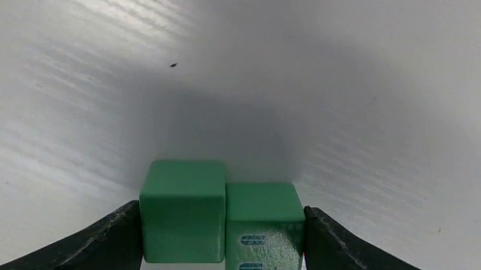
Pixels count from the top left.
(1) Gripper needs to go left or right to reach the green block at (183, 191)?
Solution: Left for the green block at (183, 191).
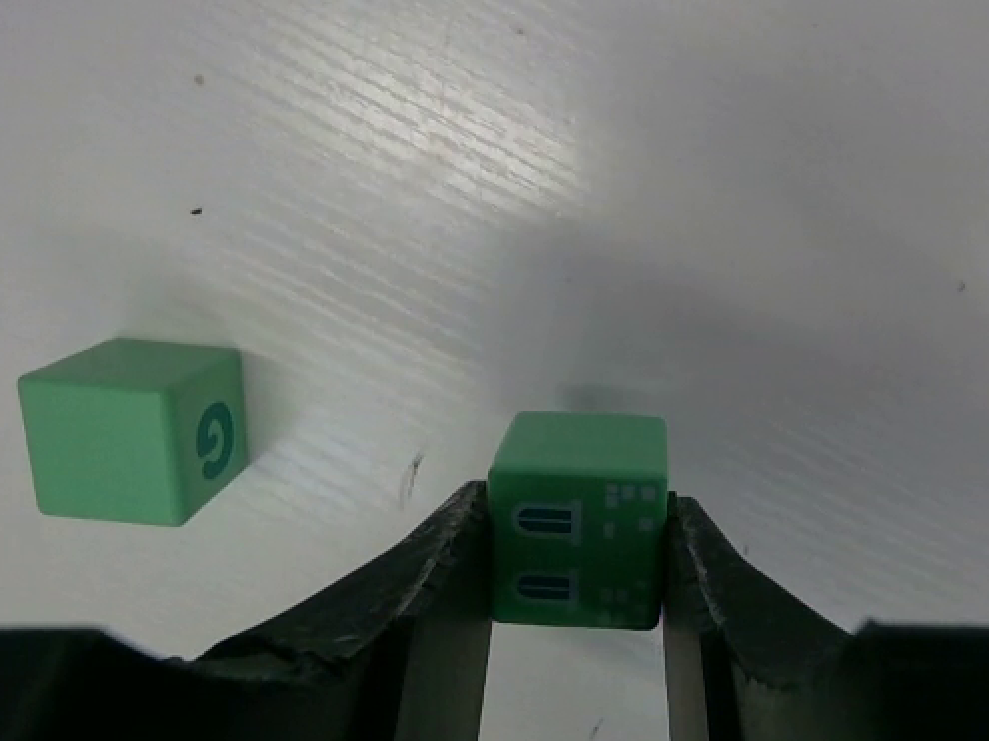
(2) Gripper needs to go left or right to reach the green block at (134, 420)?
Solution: Left for the green block at (134, 420).
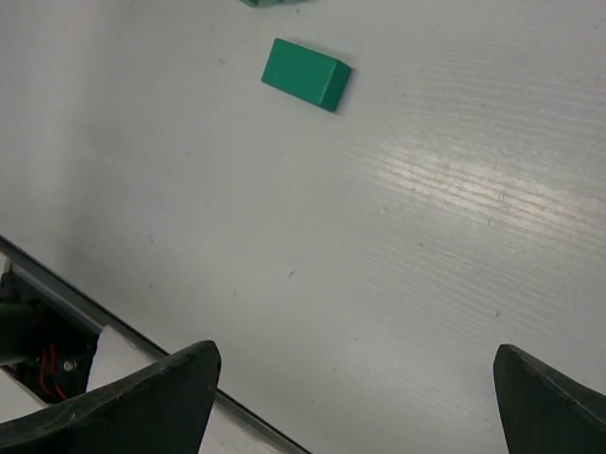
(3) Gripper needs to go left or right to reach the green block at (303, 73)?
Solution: Left for the green block at (303, 73).
